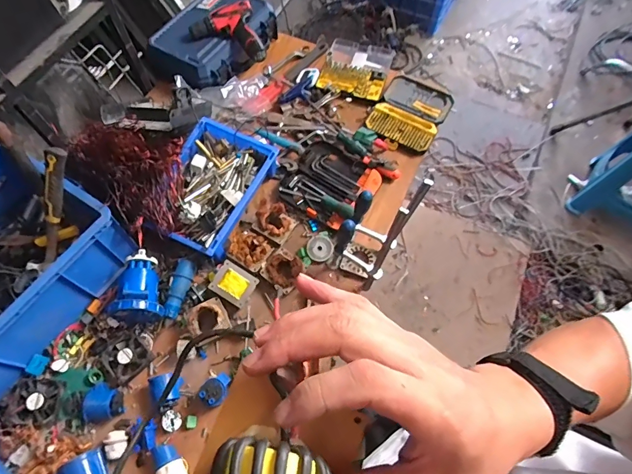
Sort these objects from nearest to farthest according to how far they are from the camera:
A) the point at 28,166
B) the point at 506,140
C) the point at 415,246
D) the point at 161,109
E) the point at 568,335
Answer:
the point at 568,335, the point at 28,166, the point at 161,109, the point at 415,246, the point at 506,140

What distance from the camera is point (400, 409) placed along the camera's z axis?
0.165 metres

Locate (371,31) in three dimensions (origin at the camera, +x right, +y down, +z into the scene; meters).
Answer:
(0.321, -1.208, 2.322)

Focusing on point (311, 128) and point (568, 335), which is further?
point (311, 128)

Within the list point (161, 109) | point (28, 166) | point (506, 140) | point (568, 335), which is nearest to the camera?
point (568, 335)

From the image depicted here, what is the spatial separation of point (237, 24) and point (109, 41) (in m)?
0.555

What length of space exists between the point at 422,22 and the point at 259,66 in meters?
1.828

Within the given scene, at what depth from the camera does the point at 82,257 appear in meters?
0.746

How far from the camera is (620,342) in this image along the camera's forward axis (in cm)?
32.4

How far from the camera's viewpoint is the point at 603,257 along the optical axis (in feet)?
5.964

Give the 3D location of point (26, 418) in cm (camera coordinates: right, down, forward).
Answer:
(-54.6, 34.3, 69.8)

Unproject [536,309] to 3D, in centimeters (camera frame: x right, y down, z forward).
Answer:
(92.8, 31.1, 168.1)

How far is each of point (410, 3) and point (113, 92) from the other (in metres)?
1.924

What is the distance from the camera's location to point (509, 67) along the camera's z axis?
2.464 meters

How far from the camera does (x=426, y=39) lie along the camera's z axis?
2.593 meters

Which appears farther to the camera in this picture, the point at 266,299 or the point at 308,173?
the point at 308,173

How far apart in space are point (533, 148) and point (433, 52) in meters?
0.904

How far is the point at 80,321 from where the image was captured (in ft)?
2.644

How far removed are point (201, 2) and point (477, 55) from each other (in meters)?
1.861

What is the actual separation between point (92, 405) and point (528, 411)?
2.505 ft

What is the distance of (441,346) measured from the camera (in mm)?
1547

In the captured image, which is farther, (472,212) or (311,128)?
(472,212)

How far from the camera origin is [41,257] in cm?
83.1
